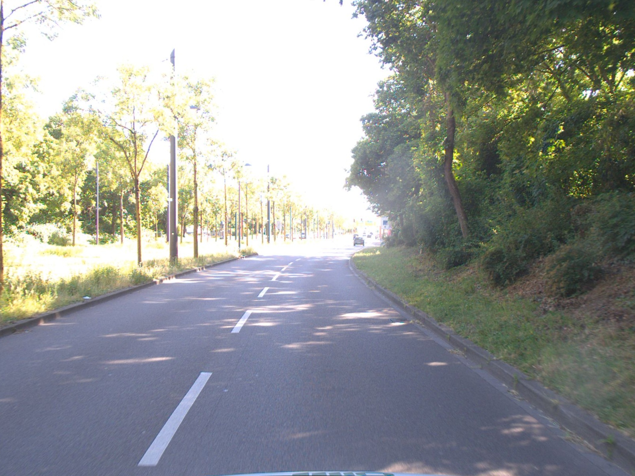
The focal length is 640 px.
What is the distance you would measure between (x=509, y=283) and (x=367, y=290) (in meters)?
6.12

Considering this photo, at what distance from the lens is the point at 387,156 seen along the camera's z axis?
3730cm

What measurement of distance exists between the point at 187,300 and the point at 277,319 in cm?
386

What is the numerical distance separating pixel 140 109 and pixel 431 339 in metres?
16.0

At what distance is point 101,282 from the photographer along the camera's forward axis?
15.6 meters

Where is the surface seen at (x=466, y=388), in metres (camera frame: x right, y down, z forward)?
(1.54, 1.49, 6.66)

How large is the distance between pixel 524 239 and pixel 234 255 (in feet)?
84.0

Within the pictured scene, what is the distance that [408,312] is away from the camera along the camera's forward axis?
44.0ft

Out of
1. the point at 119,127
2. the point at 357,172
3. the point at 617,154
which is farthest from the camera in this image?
the point at 357,172

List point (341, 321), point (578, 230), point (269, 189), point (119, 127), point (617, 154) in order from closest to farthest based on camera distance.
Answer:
point (341, 321), point (578, 230), point (617, 154), point (119, 127), point (269, 189)

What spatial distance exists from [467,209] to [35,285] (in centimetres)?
1197

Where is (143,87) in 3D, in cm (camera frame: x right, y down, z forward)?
(-567, -469, 2079)

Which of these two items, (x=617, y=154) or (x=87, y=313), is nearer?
(x=87, y=313)

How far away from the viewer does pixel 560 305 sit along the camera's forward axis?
32.7 feet

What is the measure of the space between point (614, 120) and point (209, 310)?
36.8ft

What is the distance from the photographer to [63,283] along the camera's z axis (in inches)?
592

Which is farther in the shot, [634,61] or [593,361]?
[634,61]

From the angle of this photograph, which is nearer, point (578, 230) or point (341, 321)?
point (341, 321)

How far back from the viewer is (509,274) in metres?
13.1

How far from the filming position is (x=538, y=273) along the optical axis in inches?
508

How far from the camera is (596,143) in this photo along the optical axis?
1724cm

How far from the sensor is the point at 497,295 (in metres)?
12.9

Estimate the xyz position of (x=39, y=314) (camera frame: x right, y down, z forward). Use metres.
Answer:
(-4.75, 1.25, 10.88)
